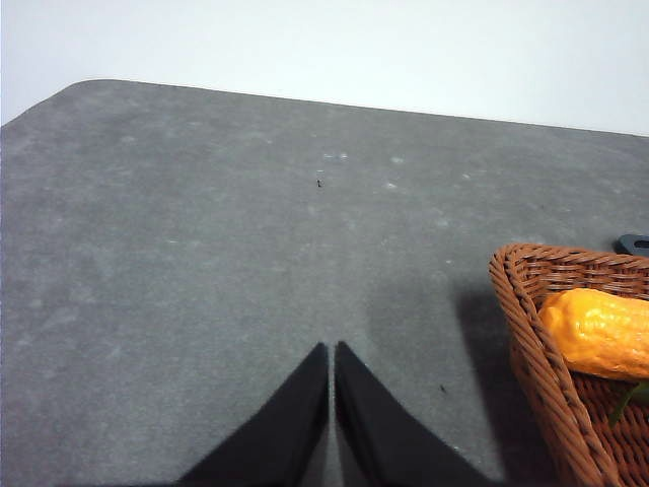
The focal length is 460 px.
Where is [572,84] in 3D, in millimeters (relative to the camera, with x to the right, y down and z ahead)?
(366, -247, 722)

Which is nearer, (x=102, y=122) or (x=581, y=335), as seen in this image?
(x=581, y=335)

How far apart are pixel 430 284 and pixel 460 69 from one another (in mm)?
468

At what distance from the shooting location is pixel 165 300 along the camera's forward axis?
308 millimetres

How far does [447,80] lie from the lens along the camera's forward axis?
0.712 meters

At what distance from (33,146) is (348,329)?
0.392m

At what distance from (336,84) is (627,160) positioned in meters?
0.438

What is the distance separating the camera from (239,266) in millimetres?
350

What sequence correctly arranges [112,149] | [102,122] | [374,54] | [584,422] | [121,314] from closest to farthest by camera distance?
[584,422]
[121,314]
[112,149]
[102,122]
[374,54]

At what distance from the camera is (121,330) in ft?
0.926

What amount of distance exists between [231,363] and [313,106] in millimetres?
521

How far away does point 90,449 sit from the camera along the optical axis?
0.218 meters

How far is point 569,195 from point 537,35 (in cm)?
28.9

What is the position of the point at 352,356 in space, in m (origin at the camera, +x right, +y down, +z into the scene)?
(0.004, 0.028, 0.115)

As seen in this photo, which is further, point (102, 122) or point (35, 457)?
point (102, 122)

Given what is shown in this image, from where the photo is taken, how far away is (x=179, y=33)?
0.660 meters

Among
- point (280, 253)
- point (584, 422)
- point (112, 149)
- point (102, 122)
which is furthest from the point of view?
point (102, 122)

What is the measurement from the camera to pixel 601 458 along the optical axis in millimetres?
170

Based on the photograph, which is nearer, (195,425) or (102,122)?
(195,425)

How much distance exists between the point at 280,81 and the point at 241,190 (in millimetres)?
317

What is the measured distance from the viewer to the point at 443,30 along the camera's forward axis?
67.1 cm

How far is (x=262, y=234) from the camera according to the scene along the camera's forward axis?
0.390 metres

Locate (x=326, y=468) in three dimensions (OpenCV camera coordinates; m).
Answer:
(-0.006, 0.109, 0.224)
